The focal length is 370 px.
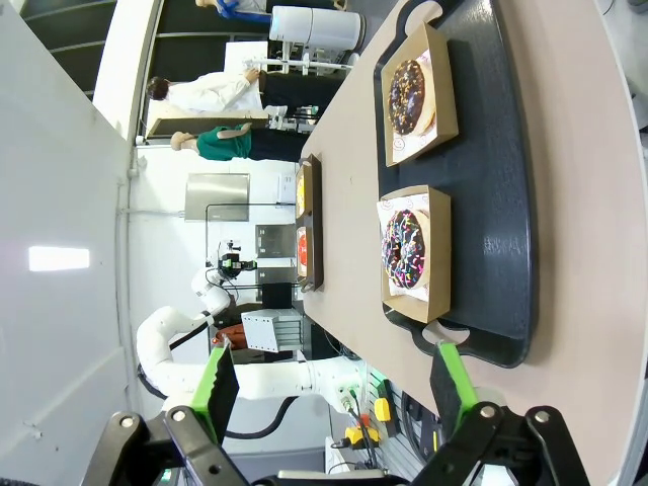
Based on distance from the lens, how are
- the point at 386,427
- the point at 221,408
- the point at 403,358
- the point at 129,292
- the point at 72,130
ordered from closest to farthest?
the point at 221,408, the point at 403,358, the point at 386,427, the point at 72,130, the point at 129,292

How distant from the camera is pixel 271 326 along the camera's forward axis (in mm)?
2183

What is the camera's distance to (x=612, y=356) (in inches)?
7.30

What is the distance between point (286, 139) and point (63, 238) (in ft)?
6.78

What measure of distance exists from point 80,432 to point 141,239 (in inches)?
96.53

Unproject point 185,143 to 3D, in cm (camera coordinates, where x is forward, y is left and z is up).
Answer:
(296.1, 121.8, 94.5)

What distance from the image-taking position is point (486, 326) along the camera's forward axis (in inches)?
12.72

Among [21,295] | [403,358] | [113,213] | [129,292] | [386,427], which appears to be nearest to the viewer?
[403,358]

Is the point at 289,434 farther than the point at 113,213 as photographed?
Yes

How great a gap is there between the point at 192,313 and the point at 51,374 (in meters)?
2.19

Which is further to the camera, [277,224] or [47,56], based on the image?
[277,224]

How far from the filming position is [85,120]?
2.73 meters

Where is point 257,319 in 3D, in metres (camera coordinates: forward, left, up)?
(2.264, 0.426, -0.429)

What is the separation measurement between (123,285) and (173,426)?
14.112 feet

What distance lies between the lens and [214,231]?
4367mm

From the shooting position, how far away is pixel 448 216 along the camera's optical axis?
375 mm

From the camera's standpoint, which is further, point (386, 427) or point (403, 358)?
point (386, 427)

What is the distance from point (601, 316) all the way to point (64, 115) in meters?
3.36

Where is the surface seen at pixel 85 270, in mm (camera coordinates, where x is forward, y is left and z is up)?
(2878, 2203, -179)

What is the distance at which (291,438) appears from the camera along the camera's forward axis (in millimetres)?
4366

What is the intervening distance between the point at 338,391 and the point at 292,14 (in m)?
2.63

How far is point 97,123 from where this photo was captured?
3020 millimetres

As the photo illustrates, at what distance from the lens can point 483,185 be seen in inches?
12.67
